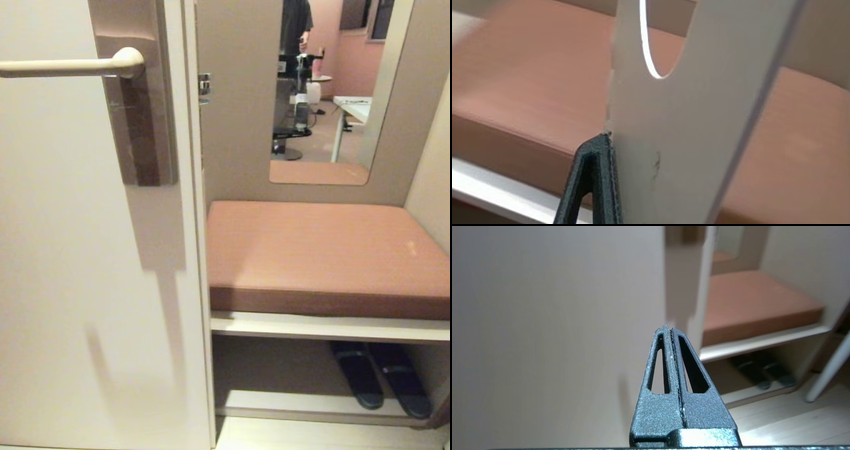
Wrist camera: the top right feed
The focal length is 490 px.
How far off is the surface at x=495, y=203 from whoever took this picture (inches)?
~26.3 inches
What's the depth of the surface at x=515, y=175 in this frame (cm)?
~69.8 centimeters
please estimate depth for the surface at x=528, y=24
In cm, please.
~90.0 centimeters
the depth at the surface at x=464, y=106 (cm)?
~68.0 centimeters
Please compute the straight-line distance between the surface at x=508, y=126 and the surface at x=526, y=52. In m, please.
~0.195 meters
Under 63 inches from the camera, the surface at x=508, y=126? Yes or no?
Yes
